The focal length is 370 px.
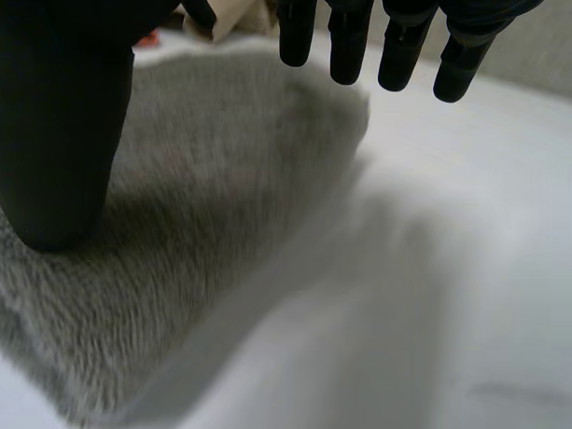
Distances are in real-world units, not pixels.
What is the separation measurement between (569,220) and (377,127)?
0.159 metres

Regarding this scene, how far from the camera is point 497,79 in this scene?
21.40 inches

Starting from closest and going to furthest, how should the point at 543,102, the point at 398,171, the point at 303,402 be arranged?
the point at 303,402 < the point at 398,171 < the point at 543,102

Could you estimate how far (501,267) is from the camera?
19.4cm

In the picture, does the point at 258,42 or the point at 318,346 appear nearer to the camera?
the point at 318,346

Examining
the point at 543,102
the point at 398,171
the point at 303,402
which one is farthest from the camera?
the point at 543,102

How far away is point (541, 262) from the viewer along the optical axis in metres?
0.200

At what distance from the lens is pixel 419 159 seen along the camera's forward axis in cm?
28.5

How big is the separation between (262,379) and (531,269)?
15.3 cm

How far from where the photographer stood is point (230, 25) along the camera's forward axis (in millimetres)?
513

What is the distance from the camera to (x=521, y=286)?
18.4cm

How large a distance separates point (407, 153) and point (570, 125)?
0.252 m

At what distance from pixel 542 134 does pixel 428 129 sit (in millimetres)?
130

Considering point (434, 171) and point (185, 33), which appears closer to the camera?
point (434, 171)

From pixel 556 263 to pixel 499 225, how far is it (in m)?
0.035

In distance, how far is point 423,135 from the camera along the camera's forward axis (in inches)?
12.80

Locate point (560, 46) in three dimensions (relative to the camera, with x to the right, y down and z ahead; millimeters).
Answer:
(359, -220, 483)

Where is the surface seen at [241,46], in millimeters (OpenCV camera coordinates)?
(-65, -246, 532)

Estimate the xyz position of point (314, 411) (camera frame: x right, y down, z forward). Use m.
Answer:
(0.011, 0.072, 0.134)

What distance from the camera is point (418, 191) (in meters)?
0.247

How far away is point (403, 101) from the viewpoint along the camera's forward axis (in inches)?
15.77

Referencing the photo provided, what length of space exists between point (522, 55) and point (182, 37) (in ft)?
1.560

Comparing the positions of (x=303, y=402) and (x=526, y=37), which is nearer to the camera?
(x=303, y=402)
